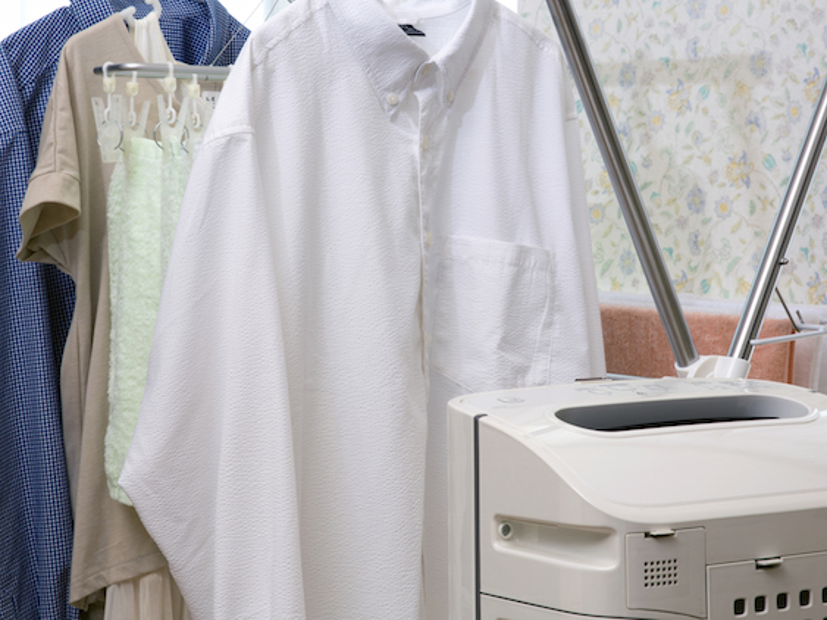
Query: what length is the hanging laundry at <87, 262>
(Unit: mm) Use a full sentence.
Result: The span of the hanging laundry at <87, 262> along its longest direction is 582 millimetres.
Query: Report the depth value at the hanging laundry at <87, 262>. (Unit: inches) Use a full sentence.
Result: In camera coordinates, the hanging laundry at <87, 262> has a depth of 59.2 inches.
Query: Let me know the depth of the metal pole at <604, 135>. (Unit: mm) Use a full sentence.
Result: The metal pole at <604, 135> has a depth from the camera of 1445 millimetres.
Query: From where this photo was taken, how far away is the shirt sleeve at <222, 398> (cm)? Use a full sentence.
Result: From where the picture was taken, the shirt sleeve at <222, 398> is about 137.1 centimetres away.
